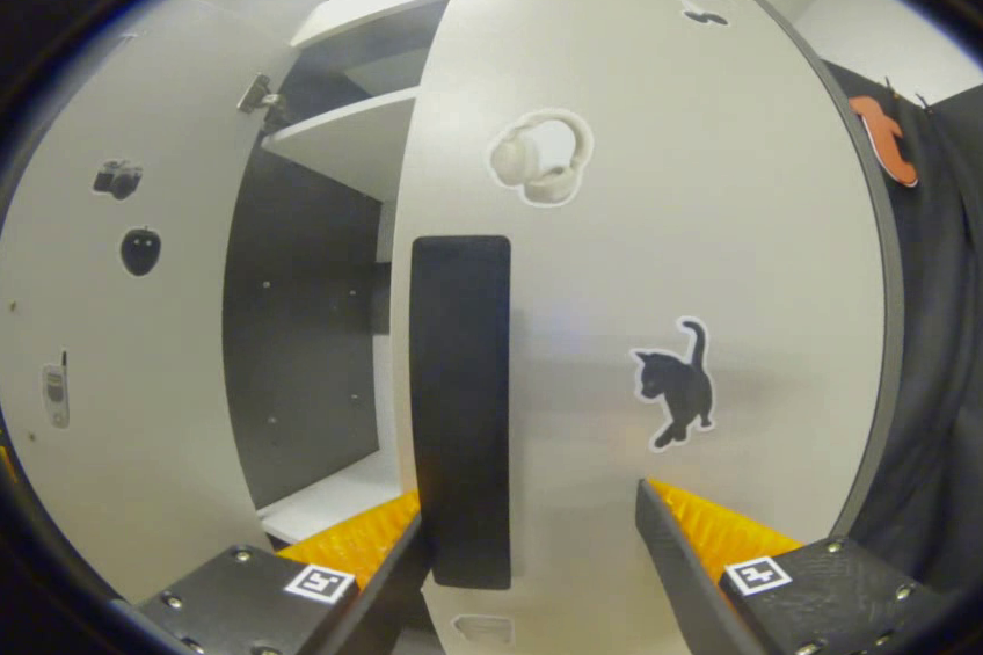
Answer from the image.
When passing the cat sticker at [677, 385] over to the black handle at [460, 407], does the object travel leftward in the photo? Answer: yes
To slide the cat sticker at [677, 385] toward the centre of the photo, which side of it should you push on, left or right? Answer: right
